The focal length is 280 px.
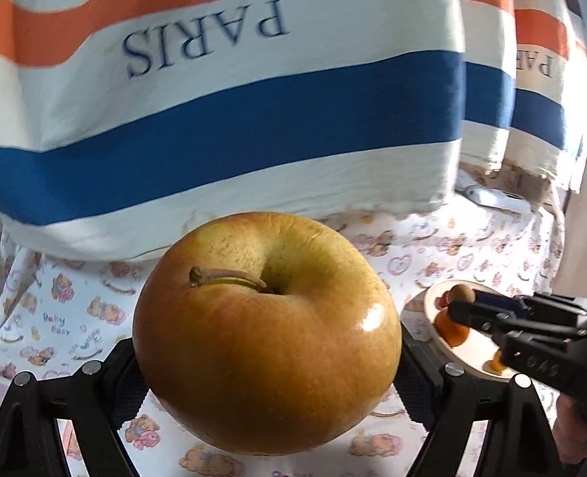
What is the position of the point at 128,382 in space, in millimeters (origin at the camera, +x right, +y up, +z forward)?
(-52, -47, 68)

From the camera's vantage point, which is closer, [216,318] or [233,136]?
[216,318]

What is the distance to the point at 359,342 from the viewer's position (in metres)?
0.067

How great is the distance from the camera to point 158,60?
0.148 meters

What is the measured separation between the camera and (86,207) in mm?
162

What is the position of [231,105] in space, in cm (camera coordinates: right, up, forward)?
(-4.2, 9.4, 17.5)

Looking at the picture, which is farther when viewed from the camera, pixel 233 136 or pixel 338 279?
pixel 233 136

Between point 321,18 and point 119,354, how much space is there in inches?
9.04

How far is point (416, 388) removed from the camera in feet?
0.240

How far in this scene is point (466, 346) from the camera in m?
0.274

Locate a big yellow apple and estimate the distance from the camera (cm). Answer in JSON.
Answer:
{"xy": [266, 335], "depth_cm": 6.2}

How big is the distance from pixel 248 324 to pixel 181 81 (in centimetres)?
17.9

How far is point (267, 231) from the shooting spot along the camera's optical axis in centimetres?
9.0

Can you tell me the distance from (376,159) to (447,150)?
5.3 centimetres

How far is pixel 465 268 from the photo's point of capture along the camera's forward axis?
0.375 metres

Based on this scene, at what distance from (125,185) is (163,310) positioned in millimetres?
152

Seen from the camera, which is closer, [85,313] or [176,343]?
[176,343]

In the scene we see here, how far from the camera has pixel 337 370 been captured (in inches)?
2.45
